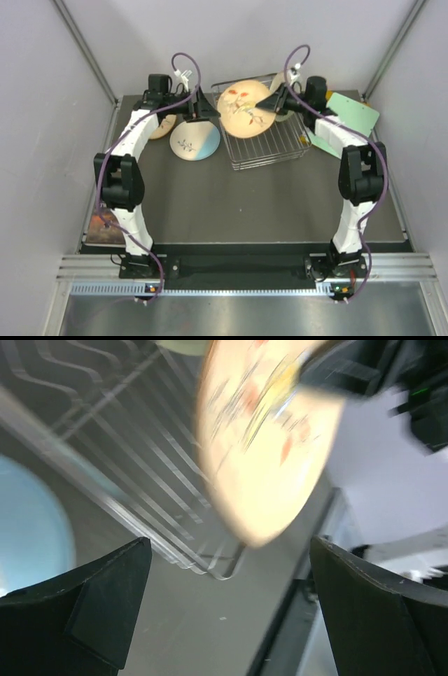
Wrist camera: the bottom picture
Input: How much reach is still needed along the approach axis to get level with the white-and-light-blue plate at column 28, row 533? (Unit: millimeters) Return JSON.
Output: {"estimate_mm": 63}
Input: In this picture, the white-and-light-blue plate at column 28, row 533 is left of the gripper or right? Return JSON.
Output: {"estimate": "left"}
